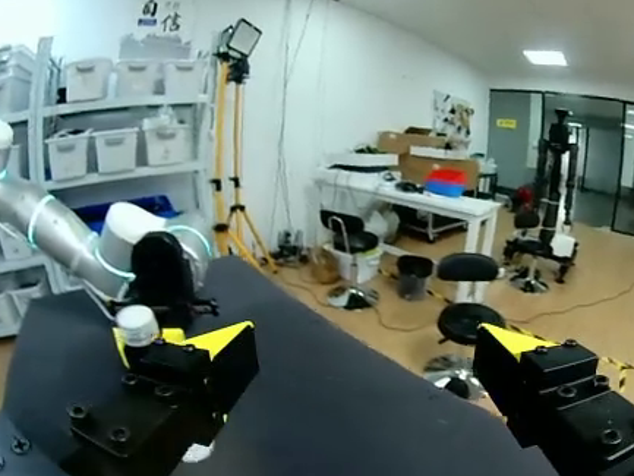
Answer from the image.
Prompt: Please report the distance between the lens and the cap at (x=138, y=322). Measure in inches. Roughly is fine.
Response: 10 inches

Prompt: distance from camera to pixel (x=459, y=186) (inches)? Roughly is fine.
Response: 75 inches

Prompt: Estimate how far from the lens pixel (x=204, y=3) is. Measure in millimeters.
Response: 1845 millimeters

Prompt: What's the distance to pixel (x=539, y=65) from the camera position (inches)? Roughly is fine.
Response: 128 inches

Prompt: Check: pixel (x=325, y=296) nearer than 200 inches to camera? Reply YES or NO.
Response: YES

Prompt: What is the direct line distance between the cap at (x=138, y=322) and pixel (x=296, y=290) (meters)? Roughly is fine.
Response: 2.13 meters

